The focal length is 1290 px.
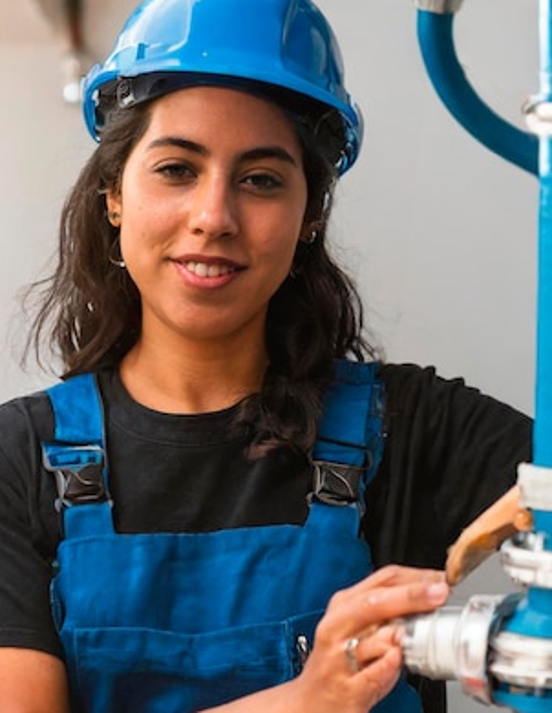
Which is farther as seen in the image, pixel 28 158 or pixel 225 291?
pixel 28 158

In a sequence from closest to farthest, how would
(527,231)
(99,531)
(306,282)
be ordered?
(99,531), (306,282), (527,231)

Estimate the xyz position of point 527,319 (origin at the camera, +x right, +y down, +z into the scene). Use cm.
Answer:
(37, -6, 193)

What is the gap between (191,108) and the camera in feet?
3.92

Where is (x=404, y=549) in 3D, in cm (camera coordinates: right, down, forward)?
(13, 19, 126)

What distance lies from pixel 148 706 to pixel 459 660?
1.68ft

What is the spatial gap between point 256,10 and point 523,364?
0.88 metres

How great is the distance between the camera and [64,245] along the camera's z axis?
56.9 inches

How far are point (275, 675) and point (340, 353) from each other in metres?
0.39

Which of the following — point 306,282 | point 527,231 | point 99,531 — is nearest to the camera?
point 99,531

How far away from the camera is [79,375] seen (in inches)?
52.3

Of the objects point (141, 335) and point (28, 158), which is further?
point (28, 158)

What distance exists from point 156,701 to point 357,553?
0.23 metres

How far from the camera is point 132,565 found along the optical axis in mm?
1178

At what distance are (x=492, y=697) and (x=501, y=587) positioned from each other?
1213 millimetres

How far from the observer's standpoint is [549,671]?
70 centimetres

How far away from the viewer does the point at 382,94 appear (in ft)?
6.23

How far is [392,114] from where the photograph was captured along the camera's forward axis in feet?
6.25

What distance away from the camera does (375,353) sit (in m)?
1.52

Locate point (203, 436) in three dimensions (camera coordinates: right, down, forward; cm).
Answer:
(-7, 8, 127)

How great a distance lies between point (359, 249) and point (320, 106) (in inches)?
25.3

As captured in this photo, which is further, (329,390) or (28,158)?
(28,158)

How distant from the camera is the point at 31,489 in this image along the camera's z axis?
3.95ft
